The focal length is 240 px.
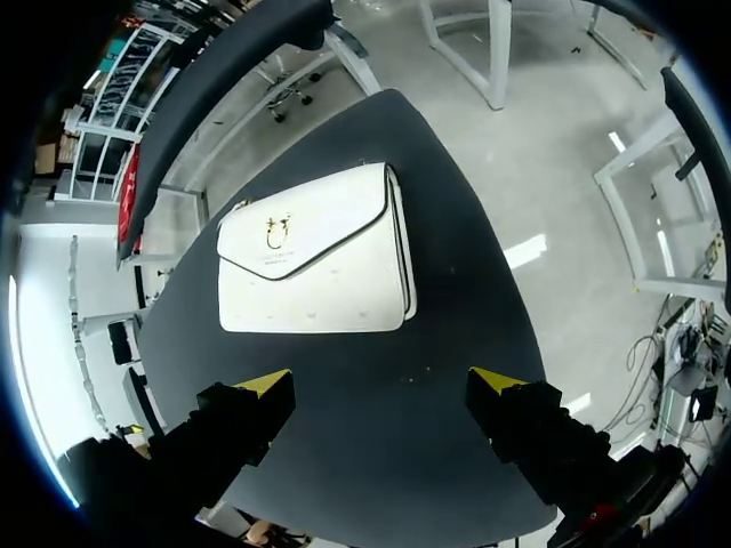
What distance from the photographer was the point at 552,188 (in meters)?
0.766

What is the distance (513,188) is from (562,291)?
1.537 ft

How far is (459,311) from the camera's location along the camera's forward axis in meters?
0.204

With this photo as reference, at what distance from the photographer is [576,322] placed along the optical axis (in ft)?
2.474

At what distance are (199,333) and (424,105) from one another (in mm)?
1241

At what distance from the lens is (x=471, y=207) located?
7.77 inches

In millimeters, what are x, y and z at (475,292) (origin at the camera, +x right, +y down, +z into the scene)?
(85, 8, 199)

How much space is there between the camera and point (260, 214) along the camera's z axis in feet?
0.648

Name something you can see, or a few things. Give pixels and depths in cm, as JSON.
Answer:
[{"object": "bag", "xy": [314, 250], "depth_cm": 17.4}]

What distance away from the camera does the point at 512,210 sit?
0.837 meters

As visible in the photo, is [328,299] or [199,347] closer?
[328,299]

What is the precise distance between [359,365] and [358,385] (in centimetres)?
2.3

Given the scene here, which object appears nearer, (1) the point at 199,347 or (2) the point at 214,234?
(2) the point at 214,234

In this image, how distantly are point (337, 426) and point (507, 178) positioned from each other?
1024 millimetres

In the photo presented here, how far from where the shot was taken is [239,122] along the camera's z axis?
1115 mm

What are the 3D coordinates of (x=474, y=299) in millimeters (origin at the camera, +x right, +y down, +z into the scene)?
(84, 14, 200)

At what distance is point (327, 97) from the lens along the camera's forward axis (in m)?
1.082

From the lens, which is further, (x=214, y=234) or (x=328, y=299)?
(x=214, y=234)
